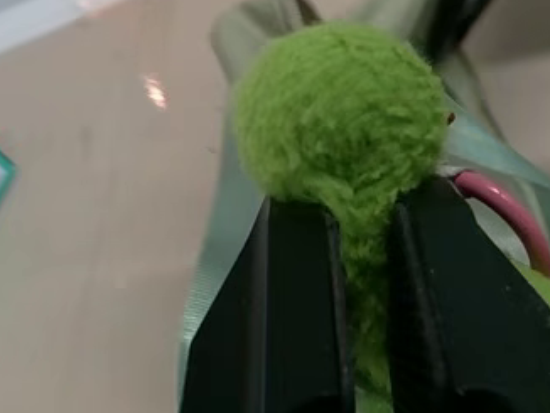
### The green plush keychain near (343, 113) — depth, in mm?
Its depth is about 81 mm.

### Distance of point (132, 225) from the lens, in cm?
39.9 cm from the camera.

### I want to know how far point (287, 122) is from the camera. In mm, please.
Its depth is about 81 mm.

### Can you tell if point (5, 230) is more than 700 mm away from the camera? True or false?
False.

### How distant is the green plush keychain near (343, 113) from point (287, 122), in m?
Roughly 0.007 m in a straight line.

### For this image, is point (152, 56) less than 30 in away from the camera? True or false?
True.

